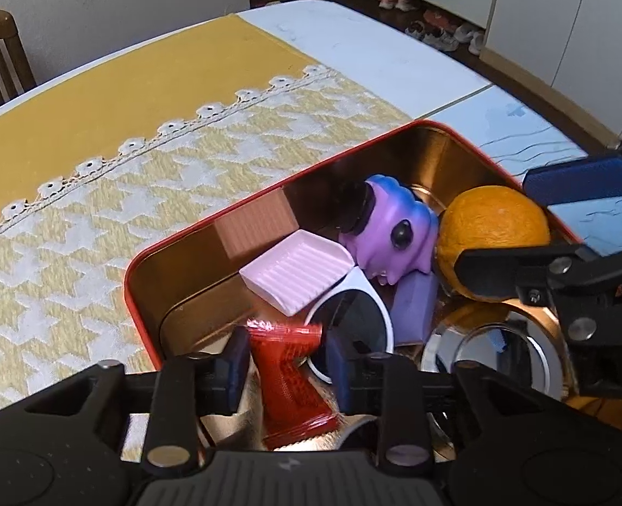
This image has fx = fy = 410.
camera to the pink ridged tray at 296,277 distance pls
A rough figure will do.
0.19 meters or so.

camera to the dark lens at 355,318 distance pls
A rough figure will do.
0.18 meters or so.

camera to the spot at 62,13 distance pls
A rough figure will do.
0.77 meters or so.

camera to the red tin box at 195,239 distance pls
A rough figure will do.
0.17 meters or so.

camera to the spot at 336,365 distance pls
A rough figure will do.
0.12 meters or so.

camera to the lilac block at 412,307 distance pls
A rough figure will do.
0.19 meters or so.

